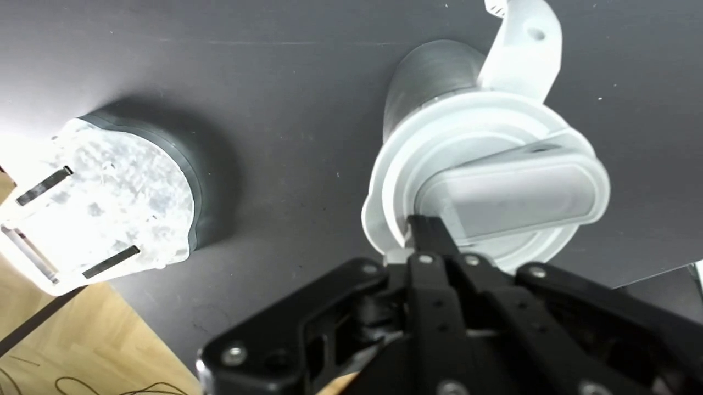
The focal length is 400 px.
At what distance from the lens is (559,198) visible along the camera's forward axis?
15.6 cm

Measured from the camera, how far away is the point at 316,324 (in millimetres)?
98

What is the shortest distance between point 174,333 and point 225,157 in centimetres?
27.9

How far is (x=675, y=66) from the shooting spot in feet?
1.135

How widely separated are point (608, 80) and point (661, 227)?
0.168 meters

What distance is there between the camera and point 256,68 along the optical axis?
387 millimetres

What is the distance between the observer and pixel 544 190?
0.509ft

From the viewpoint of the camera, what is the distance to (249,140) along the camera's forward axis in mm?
419

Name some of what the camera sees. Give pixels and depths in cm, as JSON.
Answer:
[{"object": "handle", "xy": [524, 55], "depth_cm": 16.1}]

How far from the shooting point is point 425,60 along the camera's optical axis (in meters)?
0.304

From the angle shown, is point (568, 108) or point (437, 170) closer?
point (437, 170)

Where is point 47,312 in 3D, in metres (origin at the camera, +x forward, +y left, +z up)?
(0.907, 0.689, -0.254)

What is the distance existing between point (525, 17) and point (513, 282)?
0.114 m

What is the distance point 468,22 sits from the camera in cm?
34.9

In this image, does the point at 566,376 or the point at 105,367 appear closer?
the point at 566,376

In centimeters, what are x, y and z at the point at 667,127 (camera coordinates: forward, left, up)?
(36.7, -28.5, 6.6)

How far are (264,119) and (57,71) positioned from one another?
21.7 cm

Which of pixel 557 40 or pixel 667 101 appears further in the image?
pixel 667 101
